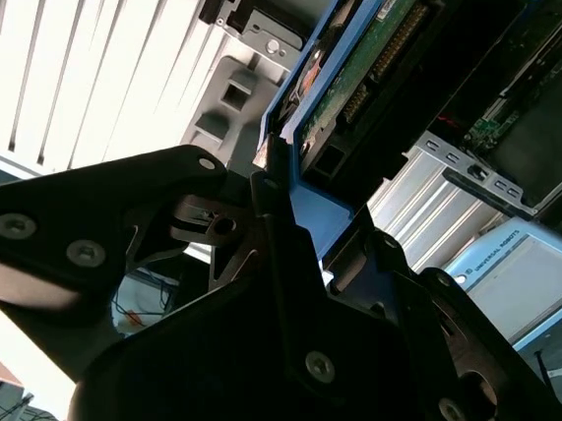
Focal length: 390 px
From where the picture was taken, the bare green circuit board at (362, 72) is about 12.3 centimetres away.
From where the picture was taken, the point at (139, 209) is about 8.8 centimetres away.
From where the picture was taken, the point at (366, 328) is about 8.4 centimetres away.
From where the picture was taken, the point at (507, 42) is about 40.4 centimetres away.
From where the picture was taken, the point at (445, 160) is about 32.7 centimetres away.
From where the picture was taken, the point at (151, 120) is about 50.1 centimetres away.
